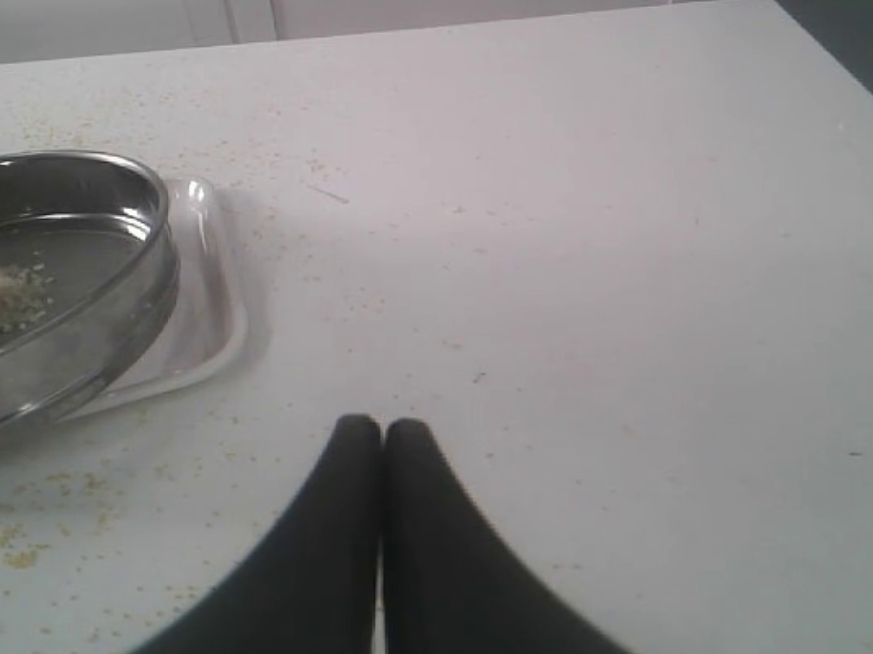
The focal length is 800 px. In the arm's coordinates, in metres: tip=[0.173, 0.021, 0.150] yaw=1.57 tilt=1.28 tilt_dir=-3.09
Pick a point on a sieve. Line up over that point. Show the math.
Sieve: at (26, 379)
Spot straight below the gripper: below the image
Offset right in the image ≈ -0.159 m
Offset up in the image ≈ 0.154 m
Image right, in the arm's axes = (cos(yaw), sin(yaw)) = (cos(1.57), sin(1.57)) = (0.001, 1.000)
Image up, in the arm's axes = (-sin(yaw), cos(yaw)) = (-1.000, 0.001)
Move = offset right × image right + offset up × image up = -0.159 × (0.001, 1.000) + 0.154 × (-1.000, 0.001) = (-0.154, -0.159) m
New position = tip + move = (0.173, 0.021) + (-0.154, -0.159) = (0.019, -0.138) m
Distance to move = √((-0.154)² + (-0.159)²) = 0.221 m
Lined up already (within 0.02 m)? 0.221 ≥ 0.02, so no
